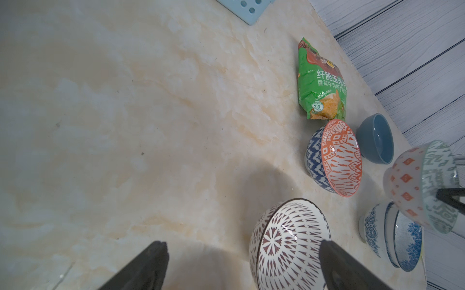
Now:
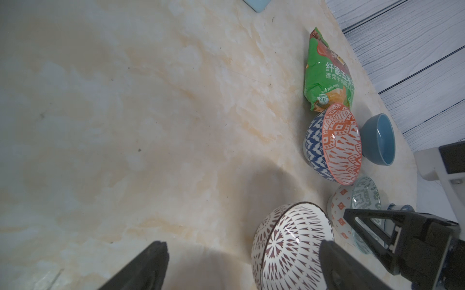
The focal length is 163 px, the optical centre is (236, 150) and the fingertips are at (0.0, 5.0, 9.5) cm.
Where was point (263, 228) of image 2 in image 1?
[259, 223]
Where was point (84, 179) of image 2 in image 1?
[93, 181]
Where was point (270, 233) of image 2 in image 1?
[265, 227]
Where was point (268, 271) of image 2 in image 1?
[267, 268]
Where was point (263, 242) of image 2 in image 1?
[258, 237]
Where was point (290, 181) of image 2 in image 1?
[287, 181]
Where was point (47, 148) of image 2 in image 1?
[61, 153]
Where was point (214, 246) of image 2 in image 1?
[214, 243]
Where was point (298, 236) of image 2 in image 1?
[296, 233]
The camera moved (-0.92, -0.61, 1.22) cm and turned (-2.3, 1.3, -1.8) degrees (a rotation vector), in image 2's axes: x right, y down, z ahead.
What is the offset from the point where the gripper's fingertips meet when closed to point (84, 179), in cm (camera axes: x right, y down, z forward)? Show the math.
Same point in image 1: (93, 181)
Lens distortion: small
Without the rotation = (93, 181) rotated by (2.3, -1.3, 1.8) degrees = (86, 170)
Disparity in y = 170 − 179 = -9 px, too small to triangulate
Depth ≈ 12.7 cm
Right of the camera ≈ -11.9 cm
Down from the camera ≈ 2.1 cm
From the fingertips = (right, down, depth) − fingertips = (-11.9, 2.1, 12.7) − (0.0, 5.0, 9.5) = (-11.9, -2.9, 3.2) cm
If I closed now, would that point be between the fingertips? no
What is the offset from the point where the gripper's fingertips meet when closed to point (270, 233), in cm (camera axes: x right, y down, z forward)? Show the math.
Same point in image 1: (265, 227)
Lens distortion: small
Without the rotation = (265, 227) rotated by (2.3, -1.3, 1.8) degrees = (258, 220)
Disparity in y = 220 − 233 = -13 px
Pixels from centre = 220 − 150 = 70 px
Depth = (focal length × move down − pixels from centre × move ahead) / disparity = (163 × (-0.61) − 70 × 1.22) / (-13) = (-99.43 − 85.4) / (-13) = -184.83 / (-13) = 14.2 cm
Right of the camera ≈ 3.0 cm
Down from the camera ≈ 6.8 cm
From the fingertips = (right, down, depth) − fingertips = (3.0, 6.8, 14.2) − (0.0, 5.0, 9.5) = (3.0, 1.8, 4.7) cm
If I closed now, would that point be between the fingertips? no
